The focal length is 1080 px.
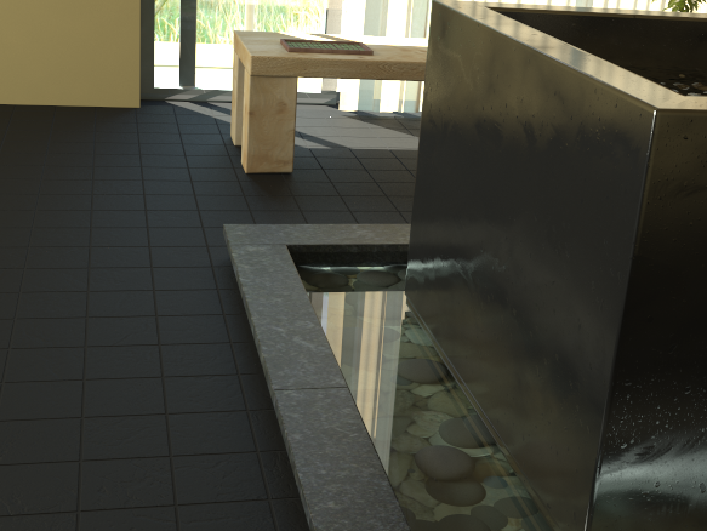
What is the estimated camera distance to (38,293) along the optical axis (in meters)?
2.57

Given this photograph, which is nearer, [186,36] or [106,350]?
[106,350]

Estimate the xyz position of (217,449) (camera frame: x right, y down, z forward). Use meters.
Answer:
(-0.25, 0.33, 1.96)

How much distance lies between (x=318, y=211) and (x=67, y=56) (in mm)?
1575

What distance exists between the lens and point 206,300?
260 cm

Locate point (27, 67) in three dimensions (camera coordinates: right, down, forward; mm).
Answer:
(-1290, -786, 4276)

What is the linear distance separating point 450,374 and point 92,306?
857mm

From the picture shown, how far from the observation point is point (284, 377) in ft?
6.79

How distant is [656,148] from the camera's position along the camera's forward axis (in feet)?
4.61

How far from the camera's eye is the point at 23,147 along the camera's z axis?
3745mm

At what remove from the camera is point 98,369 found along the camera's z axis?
7.31 ft

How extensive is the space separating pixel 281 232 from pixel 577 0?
7.74 ft

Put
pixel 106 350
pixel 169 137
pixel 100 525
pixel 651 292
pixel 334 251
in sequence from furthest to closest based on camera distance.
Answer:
1. pixel 169 137
2. pixel 334 251
3. pixel 106 350
4. pixel 100 525
5. pixel 651 292

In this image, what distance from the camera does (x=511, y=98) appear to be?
1.89 meters

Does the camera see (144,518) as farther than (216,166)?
No

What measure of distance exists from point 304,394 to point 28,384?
566 millimetres

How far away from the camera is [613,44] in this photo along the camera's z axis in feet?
7.82

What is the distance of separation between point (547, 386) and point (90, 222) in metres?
1.72

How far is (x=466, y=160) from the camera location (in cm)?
214

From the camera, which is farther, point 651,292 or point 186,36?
point 186,36

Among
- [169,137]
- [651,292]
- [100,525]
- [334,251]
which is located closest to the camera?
[651,292]

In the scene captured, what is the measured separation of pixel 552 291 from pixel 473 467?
40cm

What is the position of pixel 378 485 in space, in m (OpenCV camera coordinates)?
(0.04, 0.35, 1.74)
